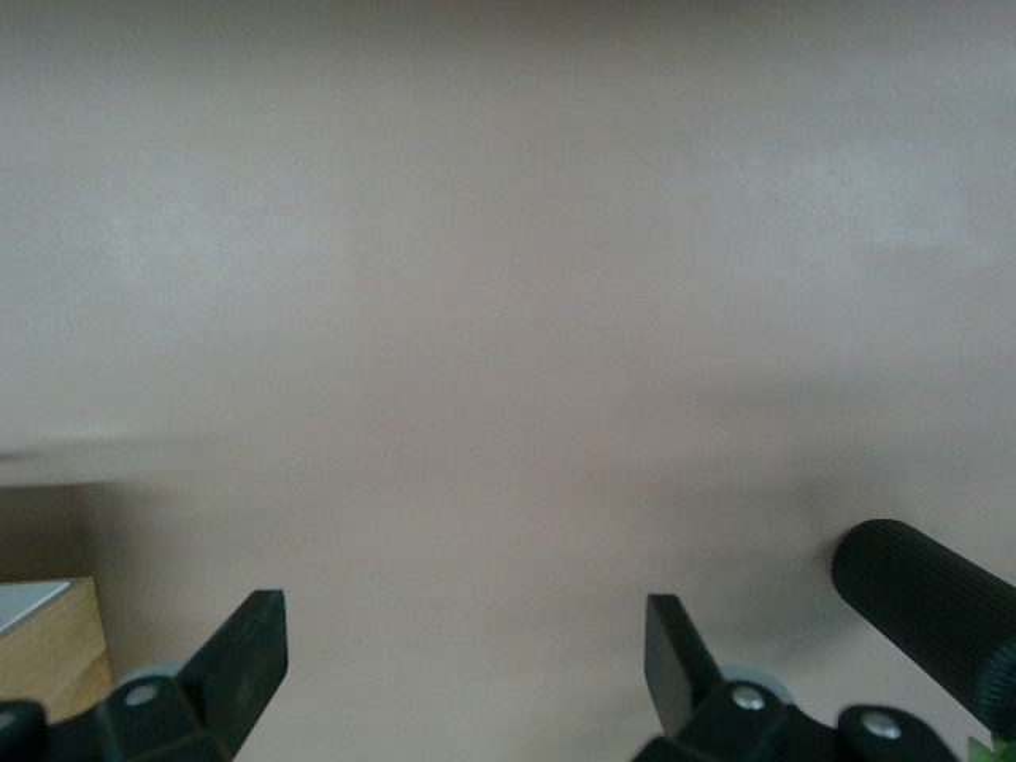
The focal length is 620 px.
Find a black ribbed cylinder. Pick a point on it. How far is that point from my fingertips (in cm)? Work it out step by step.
Where the fingertips would meet: pixel (471, 607), depth ≈ 16.4 cm
Black ribbed cylinder: pixel (946, 611), depth ≈ 46.0 cm
Ahead = object depth − fingertip depth = 46.0 − 16.4 = 29.6 cm
Right of the fingertips ≈ 33.9 cm
Down from the fingertips ≈ 11.3 cm
Straight-line distance = √(ahead² + right² + down²) = √(29.6² + 33.9² + 11.3²) = 46.4 cm
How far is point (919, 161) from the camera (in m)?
0.538
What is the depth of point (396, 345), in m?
0.549
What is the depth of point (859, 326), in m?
0.559
